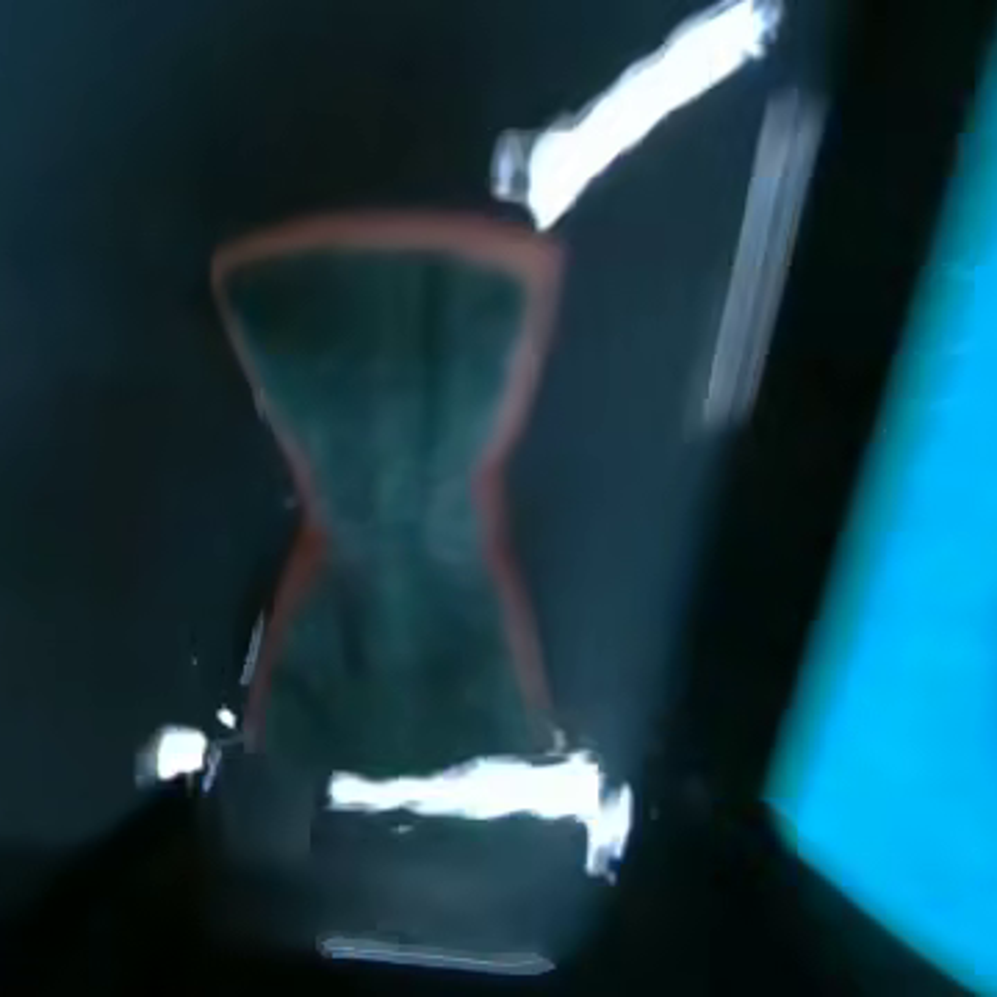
- Distance from the jaw tips to the hourglass-shaped sponge at pixel (391, 472) along the approach axis?
(a) 4.2 cm
(b) 7.0 cm
- b
- Which horizontal and vertical shift centers the end effector on the hourglass-shaped sponge at pixel (391, 472)?
- Left 0.9 cm, up 0.9 cm.
